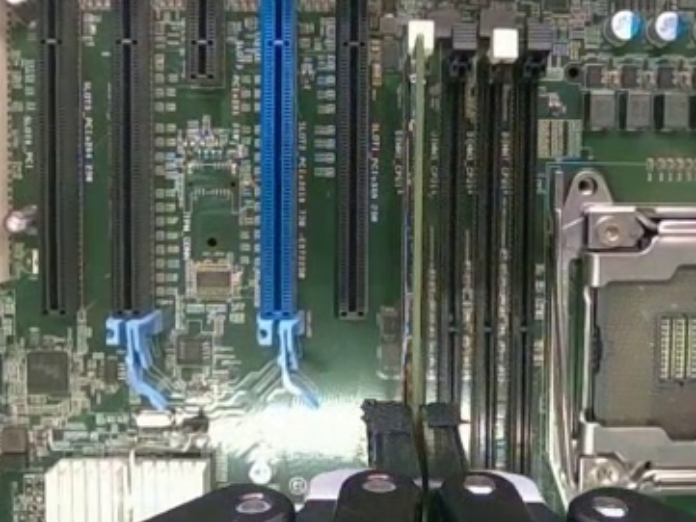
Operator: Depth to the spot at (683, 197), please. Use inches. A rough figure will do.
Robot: 8 inches.
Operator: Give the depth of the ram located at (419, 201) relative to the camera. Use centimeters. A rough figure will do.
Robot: It's 21 centimeters away.
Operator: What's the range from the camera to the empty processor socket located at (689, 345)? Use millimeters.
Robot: Somewhere near 217 millimeters.
